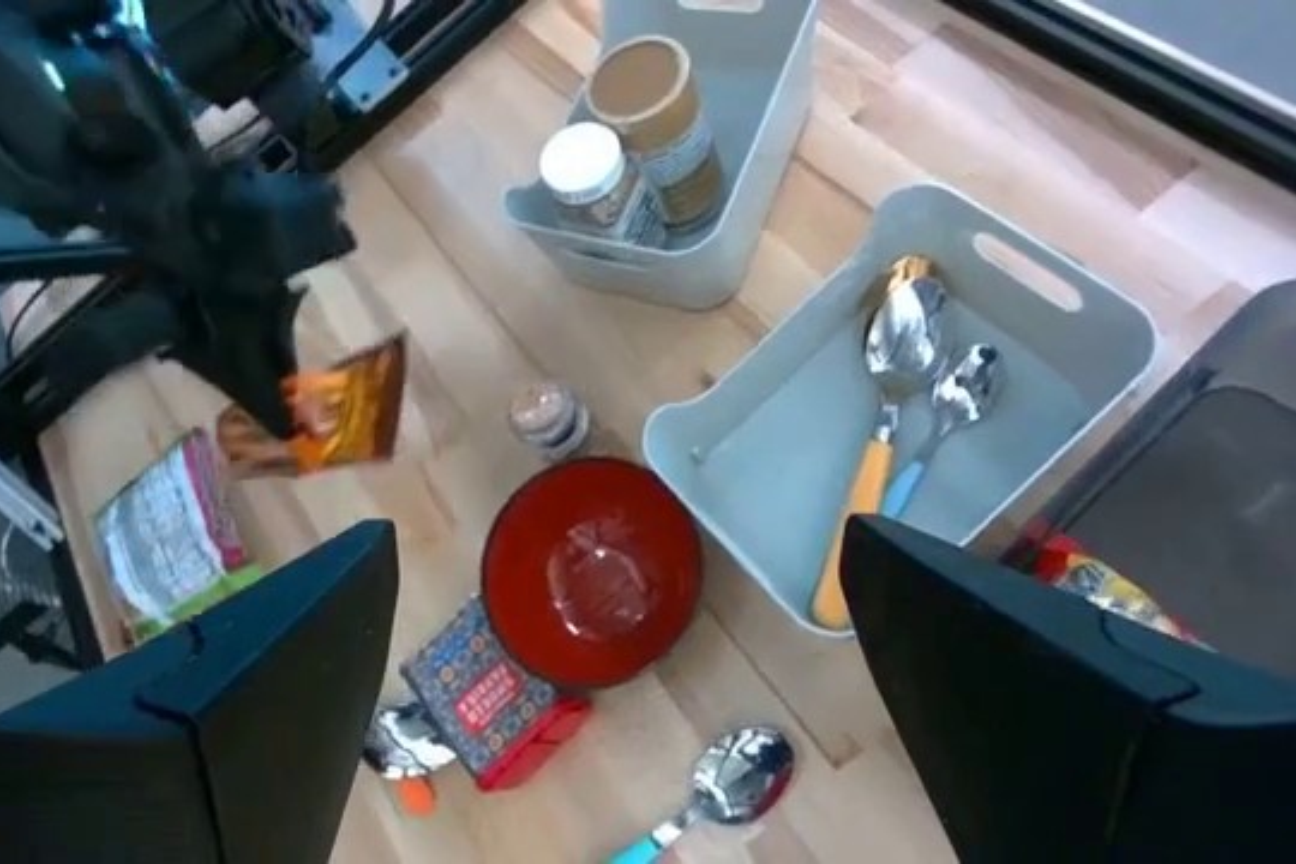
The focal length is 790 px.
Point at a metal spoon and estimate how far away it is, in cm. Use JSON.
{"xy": [745, 769], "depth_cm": 37.0}
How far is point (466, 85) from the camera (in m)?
0.62
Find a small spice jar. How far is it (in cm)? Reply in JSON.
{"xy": [601, 190], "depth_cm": 40.9}
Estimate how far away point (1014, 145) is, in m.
0.45
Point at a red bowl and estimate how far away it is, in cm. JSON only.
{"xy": [591, 560], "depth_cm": 41.5}
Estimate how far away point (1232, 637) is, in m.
0.34
